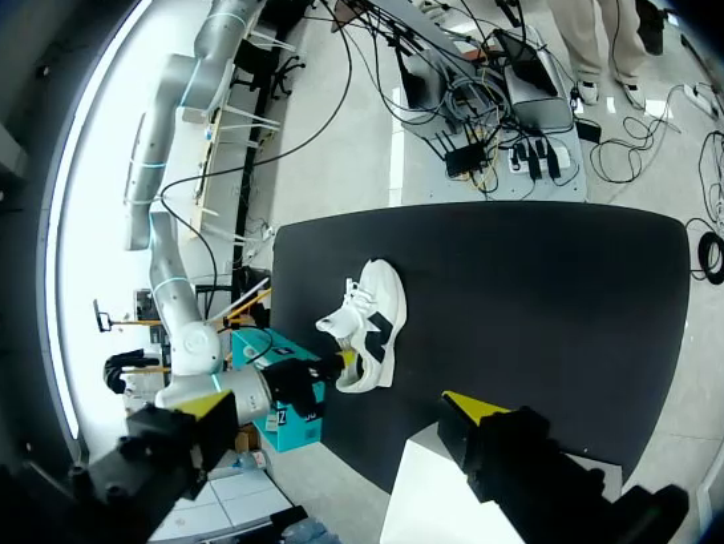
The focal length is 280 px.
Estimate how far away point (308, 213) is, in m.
2.28
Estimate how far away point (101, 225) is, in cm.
234.5
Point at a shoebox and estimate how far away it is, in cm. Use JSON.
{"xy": [284, 430], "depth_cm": 73.4}
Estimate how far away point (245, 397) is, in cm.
41.5
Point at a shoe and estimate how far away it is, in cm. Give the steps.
Pixel: (371, 317)
Opposite edges: (354, 282), (377, 386)
Span in pixels = sqrt((377 - 354)^2 + (386 - 282)^2) = 107 px
Physical span: about 23.0 cm
Distance from the camera = focal length * physical span / span in pixels = 280 * 23.0 / 107 = 60.2 cm
